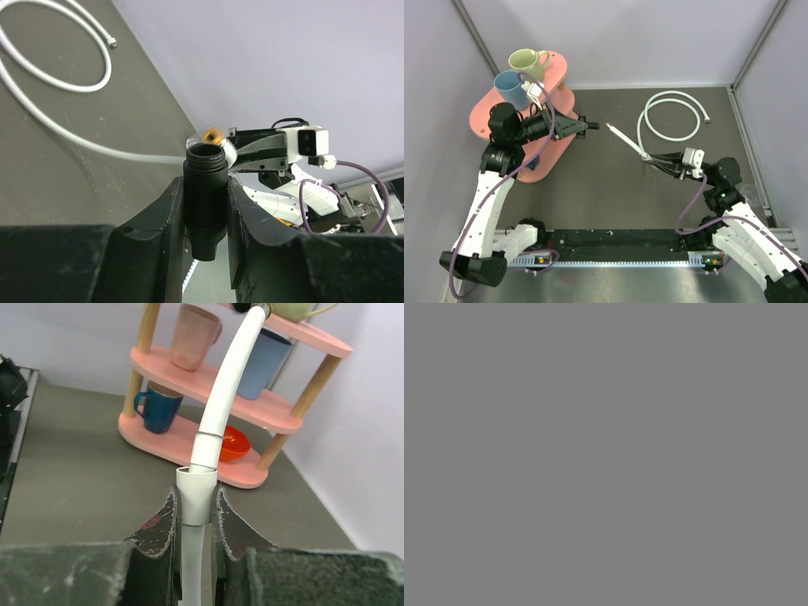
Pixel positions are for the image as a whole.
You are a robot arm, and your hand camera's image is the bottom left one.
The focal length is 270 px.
How distant is the pink cup at x=194, y=337 from the white hose at x=214, y=422? Give it in inches. Digits only.
Answer:
17.0
Camera-to-point x=141, y=393 range? Give it in inches. Digits only.
Answer:
22.1
For my depth test, please say which of the orange bowl at x=233, y=444 and the white hose at x=214, y=422 is the farther object.
Answer:
orange bowl
Quick check: how far is the dark blue mug at x=157, y=405 from the pink three-tier shelf at x=289, y=412? Give it in inches. Digits only.
Answer:
11.6
Determine the distance from point x=385, y=502 to the orange bowl at x=233, y=444. Give it in inches. Digits only.
Answer:
14.9
How much is the distance from point x=63, y=385 to point x=387, y=466? Give it in inches. Digits only.
Answer:
34.7
For this image, is the camera closer to the pink cup at x=194, y=337 or not, when compared with point x=63, y=385?
Answer:
yes
depth of the pink three-tier shelf at x=289, y=412
Give it in inches. Digits only.
Answer:
23.4
